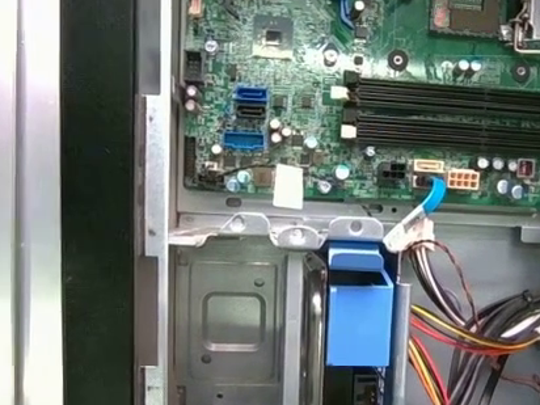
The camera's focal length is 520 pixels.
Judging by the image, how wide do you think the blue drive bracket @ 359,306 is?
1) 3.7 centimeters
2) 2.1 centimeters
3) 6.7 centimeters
2

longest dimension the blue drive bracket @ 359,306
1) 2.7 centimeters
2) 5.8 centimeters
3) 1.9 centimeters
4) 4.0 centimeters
4

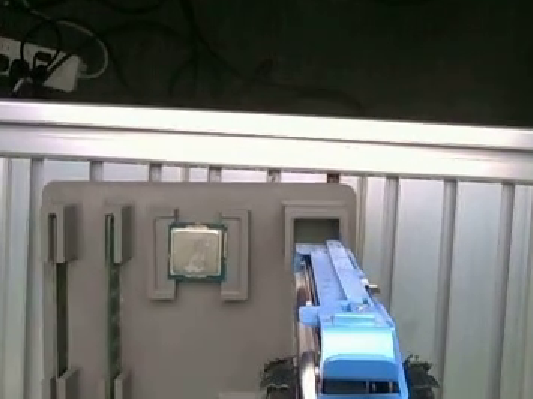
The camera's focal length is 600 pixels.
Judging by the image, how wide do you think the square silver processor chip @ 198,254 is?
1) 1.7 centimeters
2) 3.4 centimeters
2

